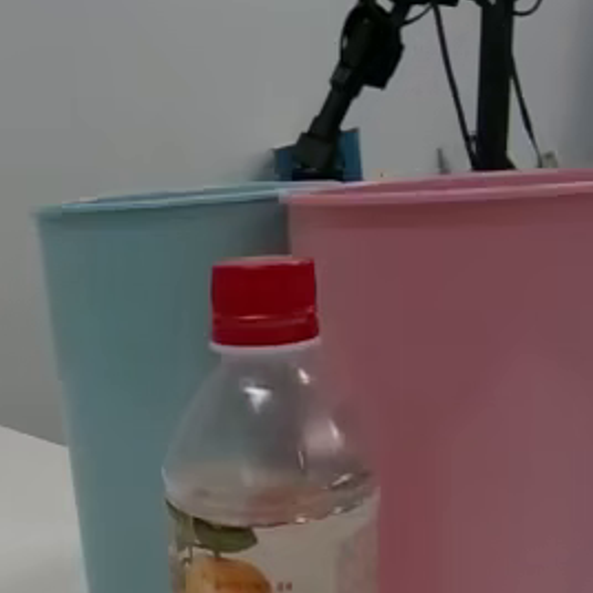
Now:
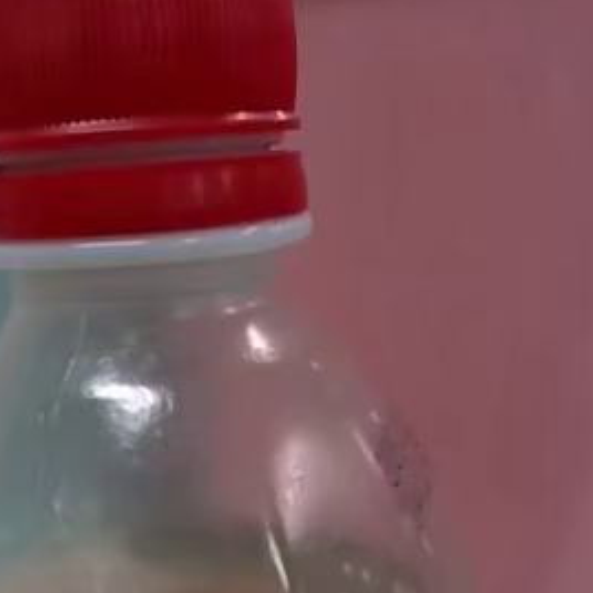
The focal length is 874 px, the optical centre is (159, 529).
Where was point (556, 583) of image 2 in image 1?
[458, 494]
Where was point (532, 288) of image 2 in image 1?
[439, 356]
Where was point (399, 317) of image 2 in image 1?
[383, 366]
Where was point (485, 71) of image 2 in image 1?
[415, 265]
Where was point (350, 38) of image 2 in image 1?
[361, 247]
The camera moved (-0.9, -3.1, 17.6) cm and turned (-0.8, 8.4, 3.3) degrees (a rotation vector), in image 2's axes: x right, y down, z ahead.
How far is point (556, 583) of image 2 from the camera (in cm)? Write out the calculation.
In image 1: (458, 494)
Lens distortion: small
Corrected for the turn = (458, 494) rotated by (0.8, -8.4, -3.3) degrees = (318, 470)
Parallax in x = 318 − 556 = -238 px
Pixels from centre = 318 − 159 = 159 px
Depth = (focal length × move right − pixels from centre × move ahead) ÷ parallax = (874 × (-0.9) − 159 × 17.6) ÷ (-238) = (-786.6 − 2798.4) ÷ (-238) = -3585 ÷ (-238) = 15.1 cm
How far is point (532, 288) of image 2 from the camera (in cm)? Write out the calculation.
In image 1: (439, 356)
Lens distortion: small
Corrected for the turn = (439, 356) rotated by (0.8, -8.4, -3.3) degrees = (293, 338)
Parallax in x = 293 − 532 = -239 px
Pixels from centre = 293 − 159 = 134 px
Depth = (focal length × move right − pixels from centre × move ahead) ÷ parallax = (874 × (-0.9) − 134 × 17.6) ÷ (-239) = (-786.6 − 2358.4) ÷ (-239) = -3145 ÷ (-239) = 13.2 cm
